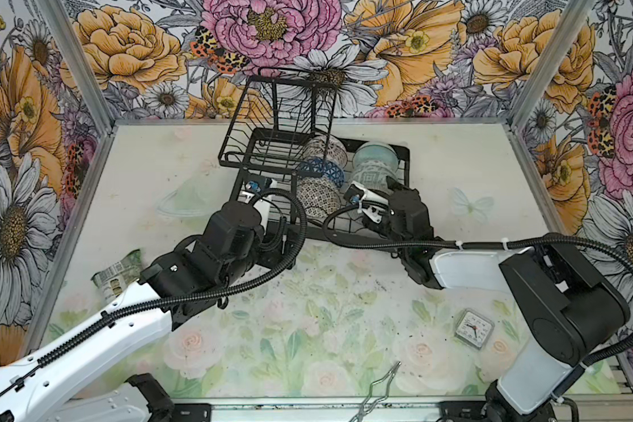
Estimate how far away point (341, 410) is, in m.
0.788
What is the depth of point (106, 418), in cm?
56.9
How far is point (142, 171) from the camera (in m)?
1.119
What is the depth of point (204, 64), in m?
1.133
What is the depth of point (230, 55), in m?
1.111
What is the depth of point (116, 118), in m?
1.273
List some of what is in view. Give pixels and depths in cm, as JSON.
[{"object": "white lattice pattern bowl", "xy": [330, 149], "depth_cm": 111.8}, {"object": "blue triangle pattern bowl", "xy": [332, 172], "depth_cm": 107.1}, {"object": "mint green bowl", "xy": [375, 152], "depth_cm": 107.0}]
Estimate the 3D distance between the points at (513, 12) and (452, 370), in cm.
81.1
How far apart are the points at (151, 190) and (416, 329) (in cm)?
70.2
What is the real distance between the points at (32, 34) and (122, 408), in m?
0.774
